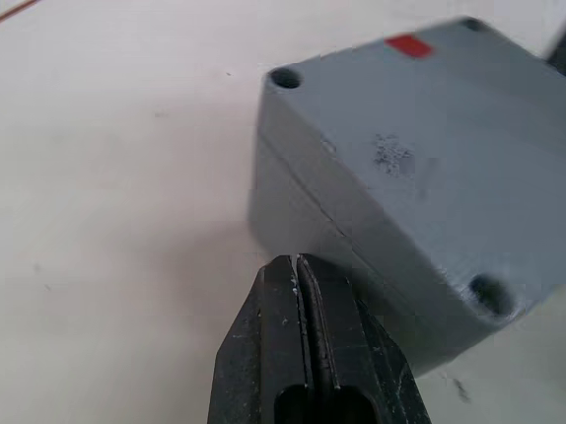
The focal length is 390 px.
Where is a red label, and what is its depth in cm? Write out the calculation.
Position in the image: (405, 43)
Opposite edges: (394, 36), (427, 55)
Size in the image = sqrt((427 - 394)^2 + (55 - 36)^2) = 38 px
Physical size ≈ 1.0 cm
Depth = focal length * physical size / size in the image = 390 * 1.0 / 38 = 10.3 cm
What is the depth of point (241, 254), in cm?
12.0
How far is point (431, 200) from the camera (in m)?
0.072
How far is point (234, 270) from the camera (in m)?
0.116
